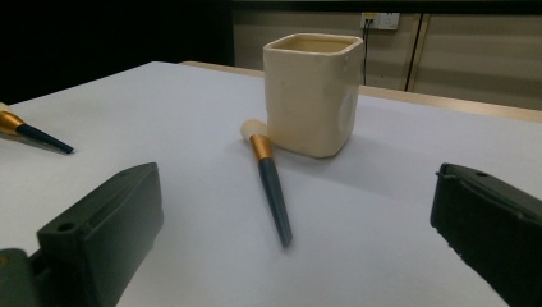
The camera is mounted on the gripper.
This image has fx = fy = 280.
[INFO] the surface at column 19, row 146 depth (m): 0.350
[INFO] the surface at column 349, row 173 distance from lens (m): 0.268
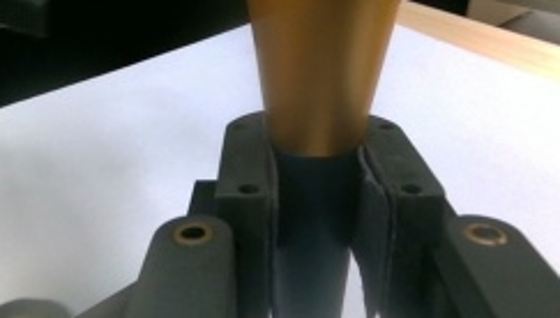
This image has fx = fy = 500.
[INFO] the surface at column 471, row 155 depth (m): 0.329
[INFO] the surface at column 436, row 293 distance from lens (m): 0.076
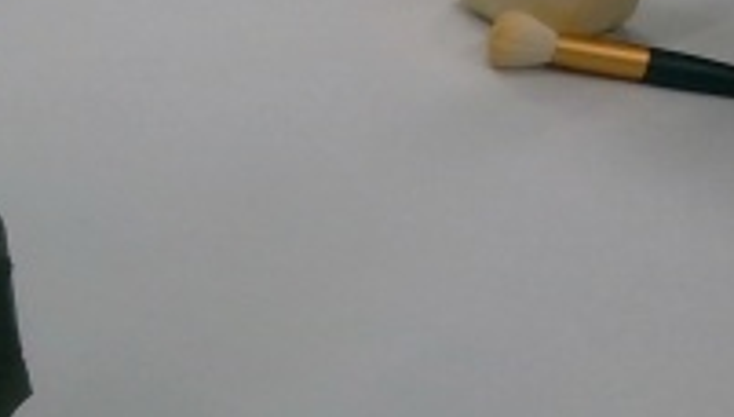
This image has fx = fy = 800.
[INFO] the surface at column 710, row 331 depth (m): 0.261
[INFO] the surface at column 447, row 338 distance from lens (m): 0.244
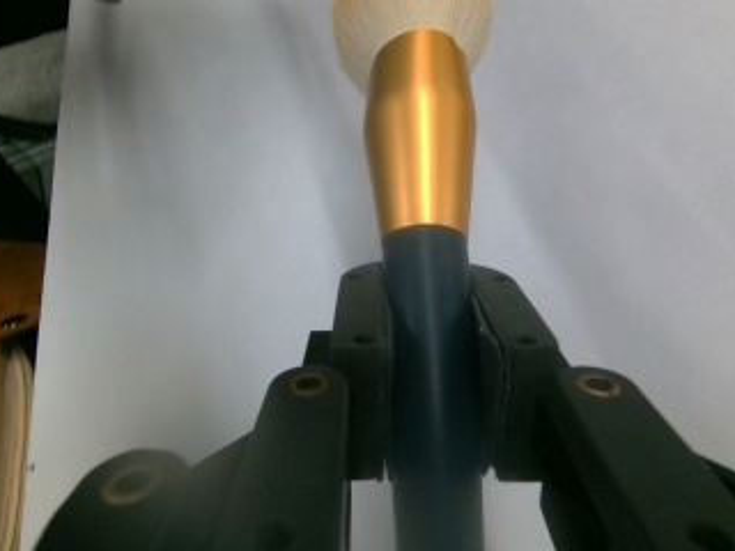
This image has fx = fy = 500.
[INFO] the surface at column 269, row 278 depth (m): 0.208
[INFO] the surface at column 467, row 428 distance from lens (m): 0.078
